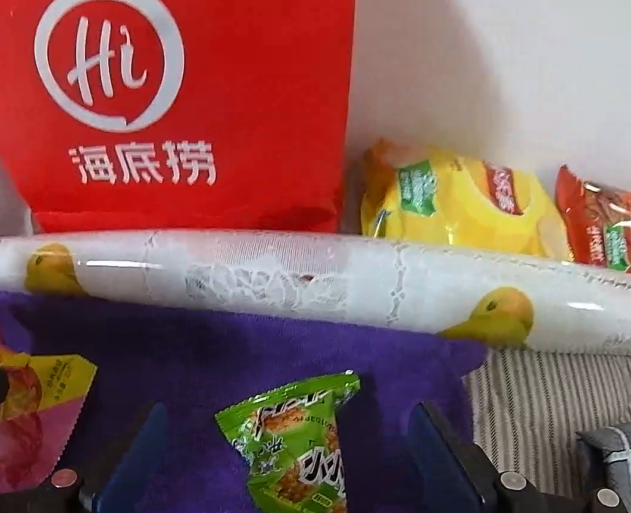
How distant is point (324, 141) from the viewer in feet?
0.565

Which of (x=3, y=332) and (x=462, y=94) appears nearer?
(x=3, y=332)

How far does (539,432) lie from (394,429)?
0.350 feet

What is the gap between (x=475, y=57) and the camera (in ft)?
0.771

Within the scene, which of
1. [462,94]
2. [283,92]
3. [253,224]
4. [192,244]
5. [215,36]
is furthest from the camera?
[462,94]

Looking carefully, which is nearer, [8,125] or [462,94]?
[8,125]

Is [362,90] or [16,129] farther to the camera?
[362,90]

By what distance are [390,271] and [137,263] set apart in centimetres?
12.5

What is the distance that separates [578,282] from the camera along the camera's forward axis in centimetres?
17.4

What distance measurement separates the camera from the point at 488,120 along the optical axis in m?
0.273

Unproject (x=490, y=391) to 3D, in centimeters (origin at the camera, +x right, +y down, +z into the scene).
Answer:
(11.1, 8.1, 20.0)

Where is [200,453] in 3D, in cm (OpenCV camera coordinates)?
(-5.8, 9.9, 16.0)

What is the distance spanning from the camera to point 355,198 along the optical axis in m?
0.280

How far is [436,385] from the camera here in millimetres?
163

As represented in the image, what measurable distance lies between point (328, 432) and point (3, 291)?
0.221 m

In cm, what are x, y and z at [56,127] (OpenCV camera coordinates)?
(-14.2, -7.9, 16.0)

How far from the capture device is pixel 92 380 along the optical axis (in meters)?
0.177

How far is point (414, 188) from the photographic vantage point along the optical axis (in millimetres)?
234

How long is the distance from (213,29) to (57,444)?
21.6cm

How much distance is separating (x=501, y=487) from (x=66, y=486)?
0.098 metres

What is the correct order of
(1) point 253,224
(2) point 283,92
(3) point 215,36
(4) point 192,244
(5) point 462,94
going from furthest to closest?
(5) point 462,94
(1) point 253,224
(4) point 192,244
(2) point 283,92
(3) point 215,36

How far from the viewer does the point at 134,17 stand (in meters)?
0.118

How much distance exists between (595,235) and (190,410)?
328mm
